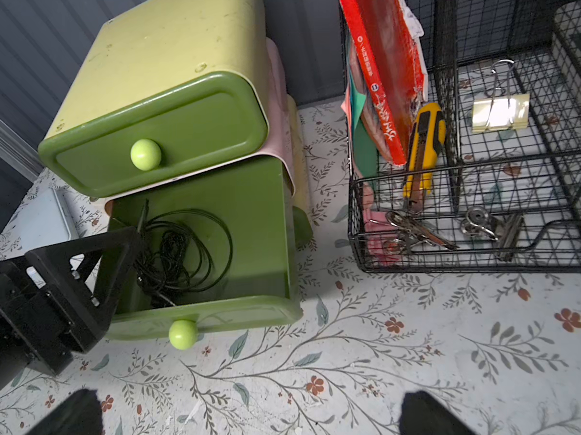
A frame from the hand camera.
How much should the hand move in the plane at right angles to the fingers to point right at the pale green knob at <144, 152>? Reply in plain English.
Just 9.0 cm left and 1.8 cm up.

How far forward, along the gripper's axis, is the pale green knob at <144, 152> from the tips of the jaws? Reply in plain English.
It's 19.3 cm.

